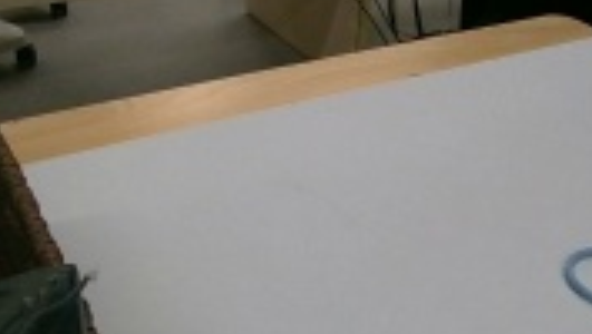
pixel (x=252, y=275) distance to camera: 0.376 m
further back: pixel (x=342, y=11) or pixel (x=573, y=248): pixel (x=342, y=11)
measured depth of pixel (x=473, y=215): 0.431 m
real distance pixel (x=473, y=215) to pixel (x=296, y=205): 0.106 m
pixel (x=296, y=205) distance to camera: 0.432 m
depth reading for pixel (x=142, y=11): 2.191 m
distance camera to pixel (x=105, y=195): 0.433 m
